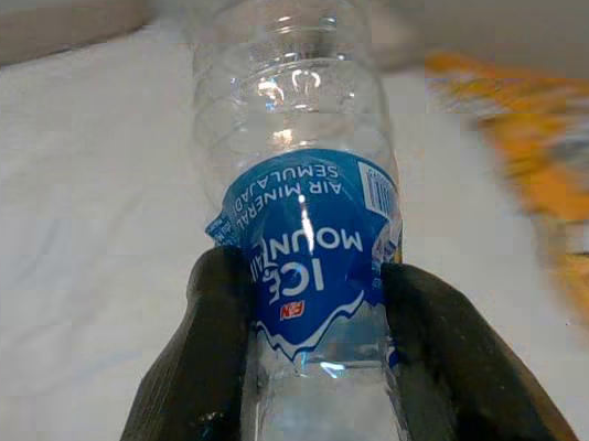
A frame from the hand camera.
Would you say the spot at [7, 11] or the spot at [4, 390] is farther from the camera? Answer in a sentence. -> In this photo, of the spot at [7, 11] and the spot at [4, 390], the more distant one is the spot at [7, 11].
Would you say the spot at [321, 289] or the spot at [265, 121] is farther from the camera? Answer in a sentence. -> In this photo, of the spot at [321, 289] and the spot at [265, 121], the more distant one is the spot at [265, 121].
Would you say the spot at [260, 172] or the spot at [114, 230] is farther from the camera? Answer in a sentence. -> In this photo, of the spot at [260, 172] and the spot at [114, 230], the more distant one is the spot at [114, 230].
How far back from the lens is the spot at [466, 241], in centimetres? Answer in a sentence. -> Looking through the camera, the spot at [466, 241] is about 50.3 cm away.
